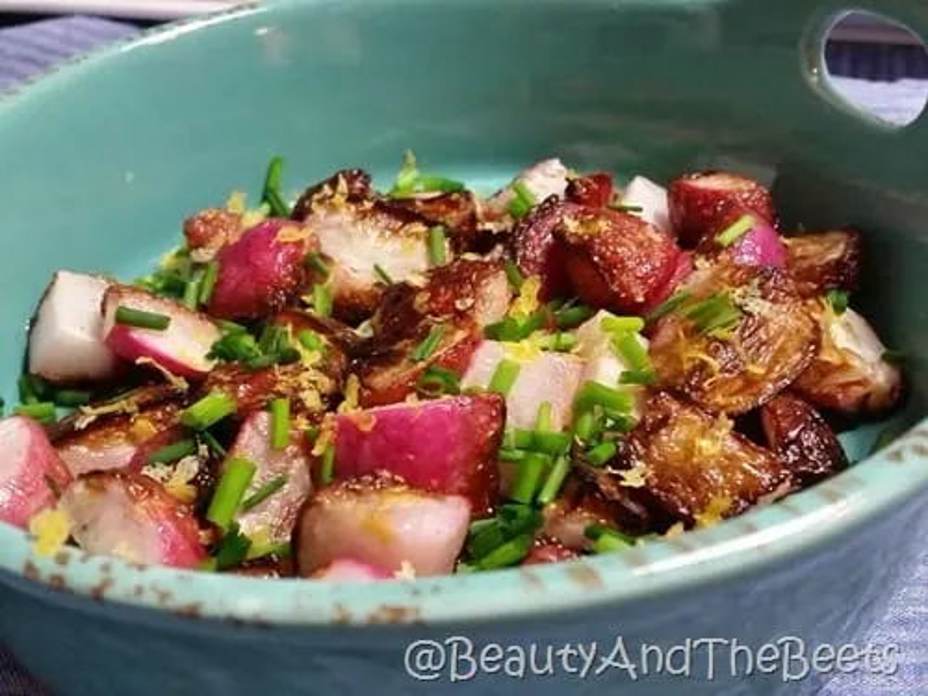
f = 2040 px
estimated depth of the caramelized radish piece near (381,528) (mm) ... 274
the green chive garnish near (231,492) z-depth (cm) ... 29.9
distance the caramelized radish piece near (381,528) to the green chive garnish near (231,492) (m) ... 0.034
